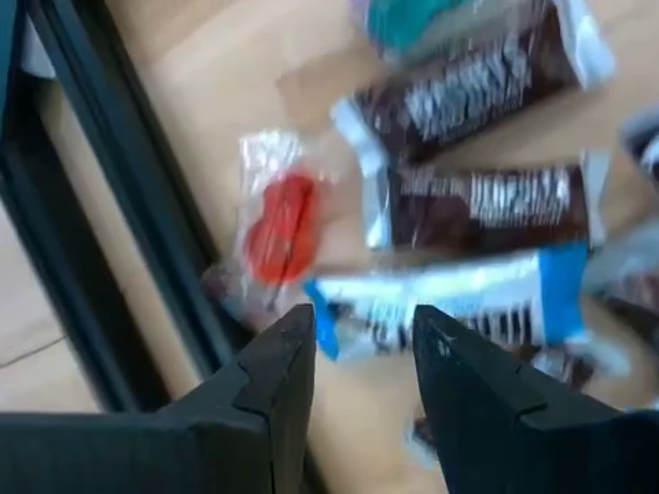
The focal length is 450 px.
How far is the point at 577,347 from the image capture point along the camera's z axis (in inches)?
5.32

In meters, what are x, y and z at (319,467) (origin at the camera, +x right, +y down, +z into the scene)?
(-0.005, 0.094, 0.189)

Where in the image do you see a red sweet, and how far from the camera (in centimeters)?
(278, 218), 16.4 centimeters

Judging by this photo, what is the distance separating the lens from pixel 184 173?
0.183m

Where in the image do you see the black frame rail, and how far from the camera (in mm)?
(136, 181), 170 mm

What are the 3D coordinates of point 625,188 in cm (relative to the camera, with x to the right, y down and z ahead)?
(8.8, -1.7, 13.2)

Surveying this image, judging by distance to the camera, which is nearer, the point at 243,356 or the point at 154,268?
the point at 243,356

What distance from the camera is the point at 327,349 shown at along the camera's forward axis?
16.8 cm

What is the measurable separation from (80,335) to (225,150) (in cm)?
10.3

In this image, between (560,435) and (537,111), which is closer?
(560,435)

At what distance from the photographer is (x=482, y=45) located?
131 millimetres

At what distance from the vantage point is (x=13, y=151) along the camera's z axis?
182 millimetres

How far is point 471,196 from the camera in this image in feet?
0.454

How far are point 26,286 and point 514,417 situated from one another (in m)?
0.237

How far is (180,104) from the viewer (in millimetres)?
179

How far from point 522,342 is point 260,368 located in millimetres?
101

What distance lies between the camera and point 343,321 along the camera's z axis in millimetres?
159

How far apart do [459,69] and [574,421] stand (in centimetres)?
10.7

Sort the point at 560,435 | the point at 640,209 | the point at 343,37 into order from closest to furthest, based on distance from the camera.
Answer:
the point at 560,435 → the point at 640,209 → the point at 343,37
